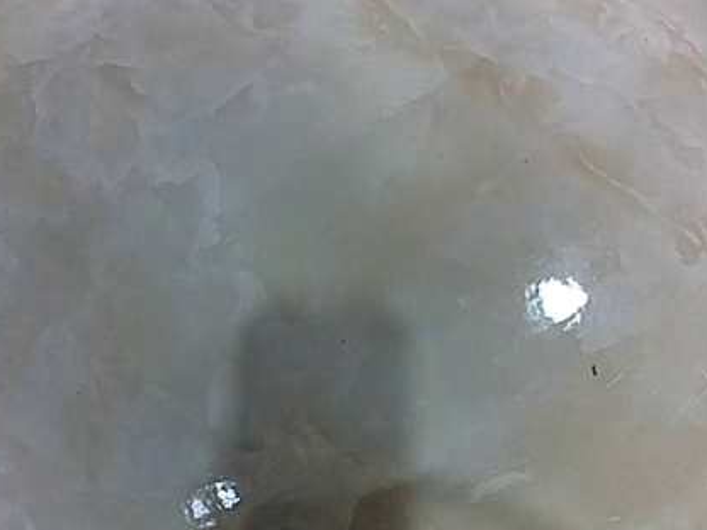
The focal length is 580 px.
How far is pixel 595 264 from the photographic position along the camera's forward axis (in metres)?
0.113

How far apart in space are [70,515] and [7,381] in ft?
0.127

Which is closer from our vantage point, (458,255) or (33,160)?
(458,255)

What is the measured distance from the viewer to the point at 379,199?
12.3cm

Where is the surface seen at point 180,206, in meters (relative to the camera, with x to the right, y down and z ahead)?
(-0.040, -0.014, 0.130)

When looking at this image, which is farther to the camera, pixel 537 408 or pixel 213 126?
pixel 213 126

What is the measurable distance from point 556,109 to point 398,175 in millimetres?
38

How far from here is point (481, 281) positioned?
11.7 cm

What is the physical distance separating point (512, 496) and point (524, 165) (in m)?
0.069

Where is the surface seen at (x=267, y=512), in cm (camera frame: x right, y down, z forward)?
(-1.9, 5.3, 11.7)

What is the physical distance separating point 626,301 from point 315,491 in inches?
3.02

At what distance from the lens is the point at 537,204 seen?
4.61 inches

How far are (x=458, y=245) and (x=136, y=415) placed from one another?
3.21 inches

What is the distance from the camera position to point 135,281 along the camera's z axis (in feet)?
0.424

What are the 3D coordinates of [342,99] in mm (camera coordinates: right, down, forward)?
(-3, -37, 127)

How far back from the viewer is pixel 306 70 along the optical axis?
0.130 metres

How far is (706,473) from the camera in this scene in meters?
0.103

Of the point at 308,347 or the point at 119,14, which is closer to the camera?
the point at 308,347

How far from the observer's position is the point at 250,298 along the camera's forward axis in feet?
0.407

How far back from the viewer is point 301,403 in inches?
4.69

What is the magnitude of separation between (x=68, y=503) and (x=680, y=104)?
0.175 metres
